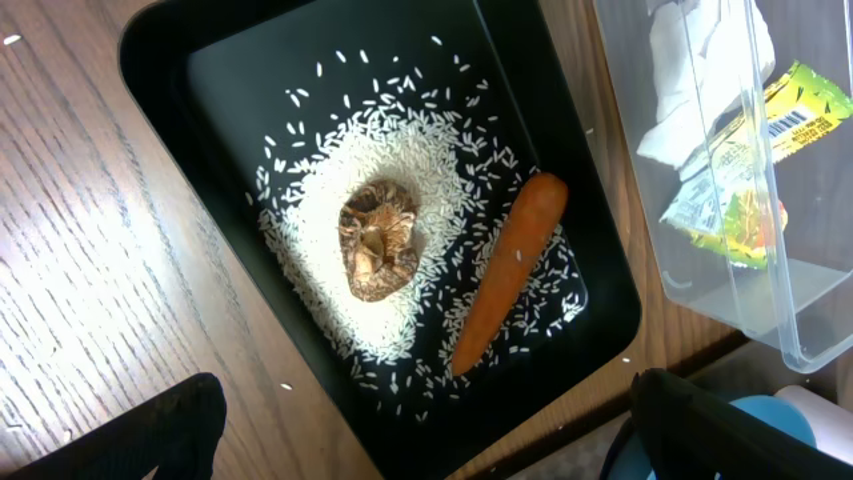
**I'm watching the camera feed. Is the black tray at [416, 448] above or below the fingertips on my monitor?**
below

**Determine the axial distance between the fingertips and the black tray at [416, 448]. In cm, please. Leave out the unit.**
11.9

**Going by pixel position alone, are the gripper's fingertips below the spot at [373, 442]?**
no

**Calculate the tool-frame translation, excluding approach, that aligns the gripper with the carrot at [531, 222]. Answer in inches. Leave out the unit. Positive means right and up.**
(+2.3, -1.1)

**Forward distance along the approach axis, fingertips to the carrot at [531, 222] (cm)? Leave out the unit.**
16.1

